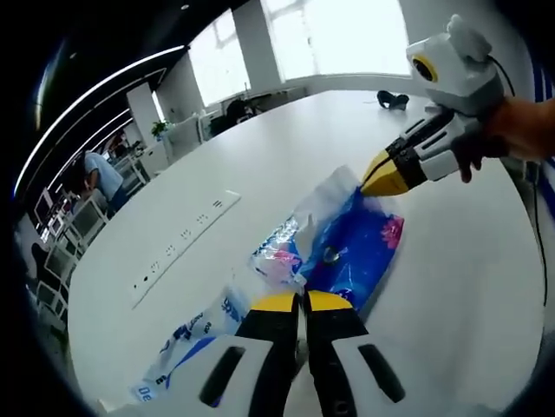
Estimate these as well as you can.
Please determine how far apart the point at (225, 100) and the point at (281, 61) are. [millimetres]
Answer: Close to 1015 mm.
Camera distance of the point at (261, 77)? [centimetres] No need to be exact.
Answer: About 212 cm from the camera.
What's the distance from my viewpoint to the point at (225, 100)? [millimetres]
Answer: Depth: 2232 mm.
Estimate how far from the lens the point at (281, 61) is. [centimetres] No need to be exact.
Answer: Roughly 185 cm.
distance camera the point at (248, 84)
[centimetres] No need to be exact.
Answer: Estimated at 235 cm.
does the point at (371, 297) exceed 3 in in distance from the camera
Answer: yes
